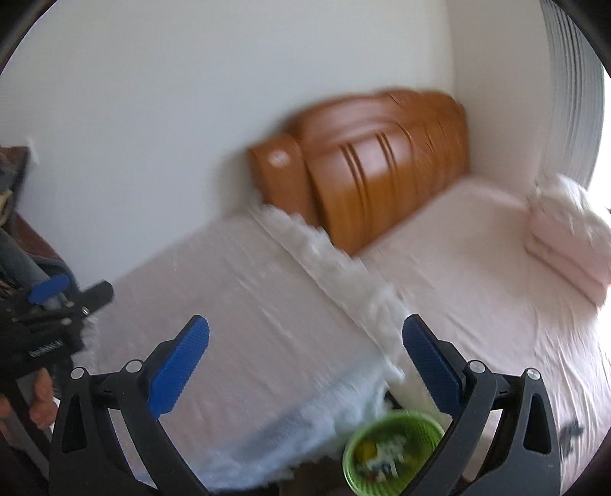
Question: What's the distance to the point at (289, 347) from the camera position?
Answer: About 14.3 inches from the camera.

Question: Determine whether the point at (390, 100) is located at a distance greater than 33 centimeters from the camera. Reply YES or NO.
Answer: YES

